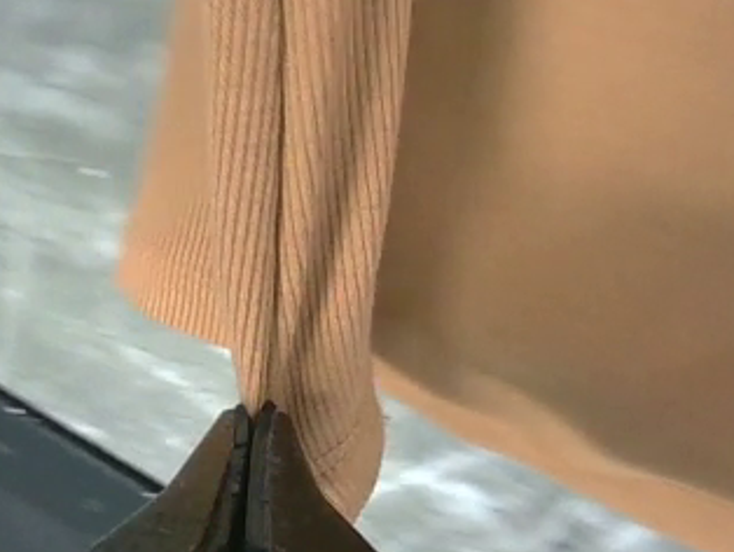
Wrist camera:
<question>For my depth test, please say which of point 697,522 and point 667,188 is the farther object.</question>
<answer>point 697,522</answer>
<question>Is the separation between point 277,356 and the camera under 7 cm?</question>
<answer>no</answer>
<question>Looking at this photo, what's the depth of point 456,71?</question>
<answer>15.9 cm</answer>
